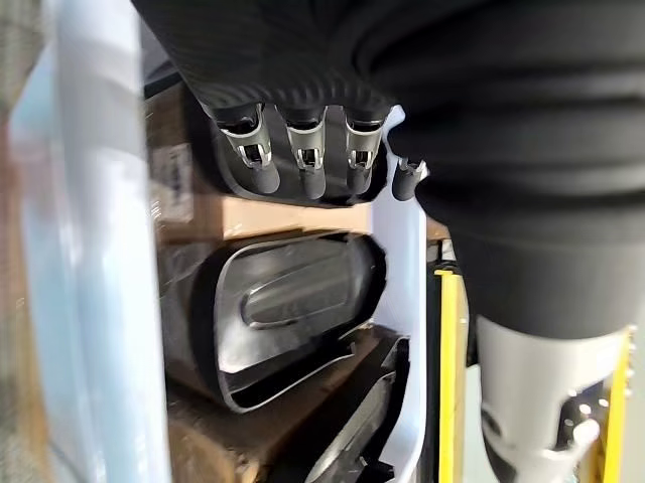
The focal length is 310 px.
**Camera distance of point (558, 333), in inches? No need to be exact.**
2in.

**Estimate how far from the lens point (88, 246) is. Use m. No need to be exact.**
0.13m.

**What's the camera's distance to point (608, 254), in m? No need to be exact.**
0.05m.

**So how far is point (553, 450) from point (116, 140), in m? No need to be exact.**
0.17m.

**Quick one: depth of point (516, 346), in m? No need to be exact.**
0.06m.

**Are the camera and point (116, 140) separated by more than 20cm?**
No.

